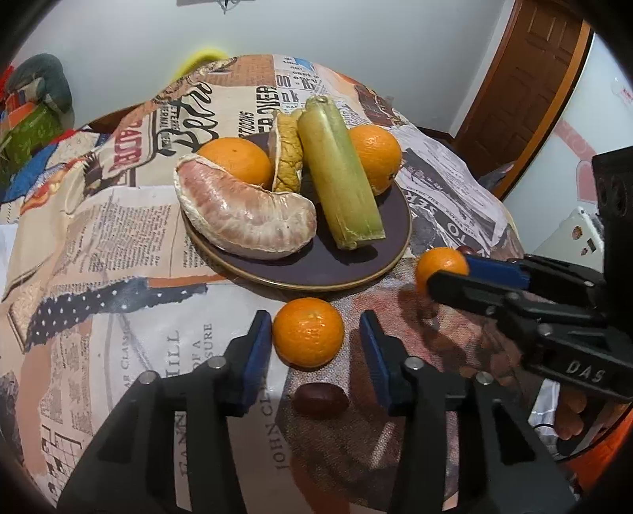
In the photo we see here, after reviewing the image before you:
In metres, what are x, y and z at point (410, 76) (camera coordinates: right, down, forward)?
(0.684, -1.324, 1.341)

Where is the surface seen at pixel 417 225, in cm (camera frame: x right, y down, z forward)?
(9.2, -2.7, 21.0)

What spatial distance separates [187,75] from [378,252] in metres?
0.682

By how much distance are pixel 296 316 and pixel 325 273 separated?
4.9cm

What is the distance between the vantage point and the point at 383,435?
0.100 meters

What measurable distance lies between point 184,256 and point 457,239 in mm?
239

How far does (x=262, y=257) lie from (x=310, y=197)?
59 millimetres

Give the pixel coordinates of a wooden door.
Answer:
(526, 91)

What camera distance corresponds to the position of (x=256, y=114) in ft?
1.091

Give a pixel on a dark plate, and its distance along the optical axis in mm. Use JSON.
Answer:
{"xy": [388, 261], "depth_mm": 166}

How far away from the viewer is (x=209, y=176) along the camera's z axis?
0.133m

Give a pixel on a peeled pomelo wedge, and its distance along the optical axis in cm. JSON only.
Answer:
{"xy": [245, 214], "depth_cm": 13.9}

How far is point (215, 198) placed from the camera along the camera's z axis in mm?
133

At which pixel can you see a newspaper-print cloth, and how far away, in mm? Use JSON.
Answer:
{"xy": [119, 253], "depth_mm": 131}

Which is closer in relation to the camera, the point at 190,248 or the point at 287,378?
the point at 287,378

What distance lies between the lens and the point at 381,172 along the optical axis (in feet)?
0.597

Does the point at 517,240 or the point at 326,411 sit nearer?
the point at 326,411

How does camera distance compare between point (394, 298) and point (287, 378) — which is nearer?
point (287, 378)

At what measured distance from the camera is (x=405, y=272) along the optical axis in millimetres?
176

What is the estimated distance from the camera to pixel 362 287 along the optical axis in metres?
0.161

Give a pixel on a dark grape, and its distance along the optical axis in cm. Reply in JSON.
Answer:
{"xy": [321, 400], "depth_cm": 10.2}

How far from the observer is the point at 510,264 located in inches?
4.66
